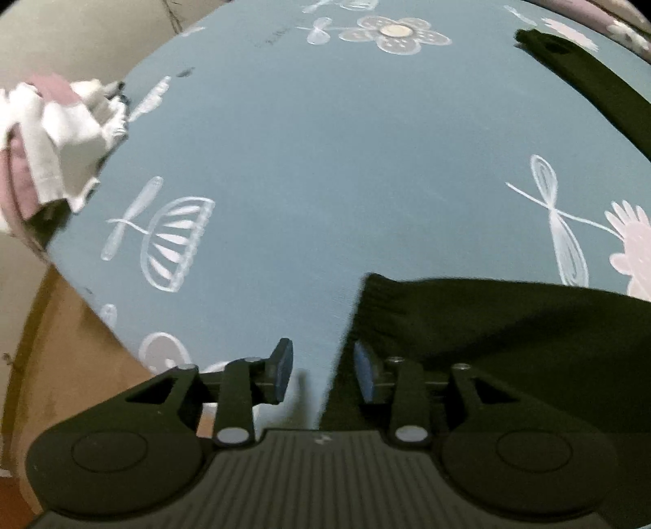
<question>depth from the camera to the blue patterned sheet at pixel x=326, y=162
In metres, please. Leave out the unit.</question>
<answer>0.254</answer>
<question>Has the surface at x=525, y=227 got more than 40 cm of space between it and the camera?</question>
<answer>No.</answer>
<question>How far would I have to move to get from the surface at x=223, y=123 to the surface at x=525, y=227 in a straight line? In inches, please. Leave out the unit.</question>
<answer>12.2</answer>
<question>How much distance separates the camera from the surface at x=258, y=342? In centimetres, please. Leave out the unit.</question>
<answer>19.6</answer>
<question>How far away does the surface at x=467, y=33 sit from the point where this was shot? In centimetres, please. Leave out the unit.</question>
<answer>33.8</answer>
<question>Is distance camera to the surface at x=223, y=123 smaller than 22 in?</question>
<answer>Yes.</answer>
